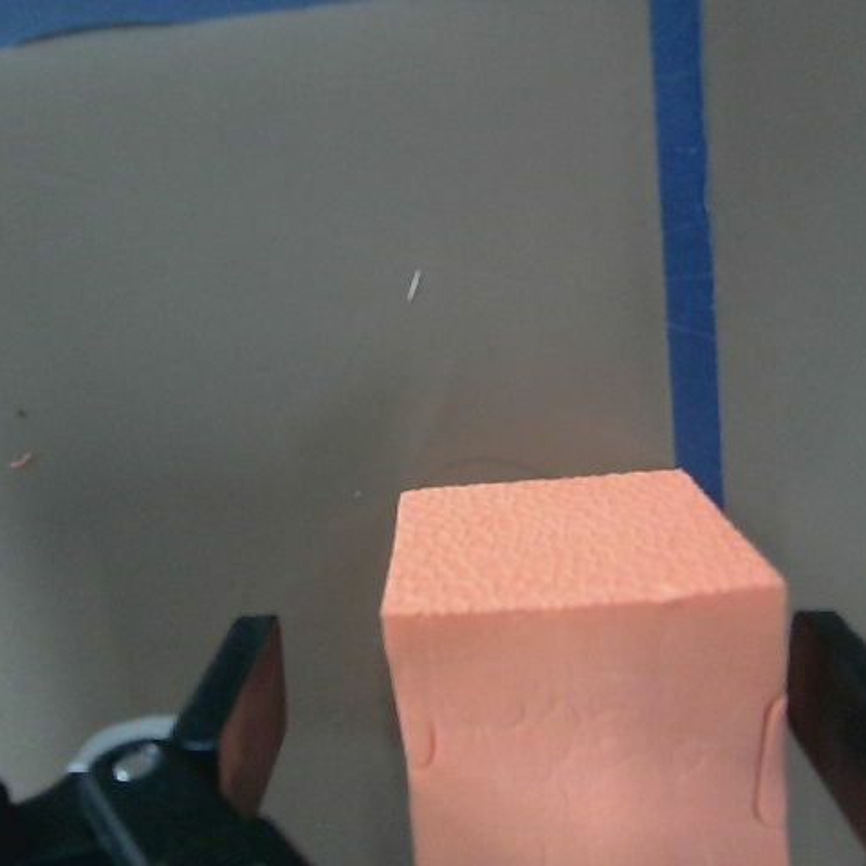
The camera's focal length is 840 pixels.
camera range to the orange block (inches) = 4.7
the orange block lateral offset from the fingertips (inches) = 0.2 right
hand-cam up/down offset from the tool axis to the orange block (inches) = 0.7 up
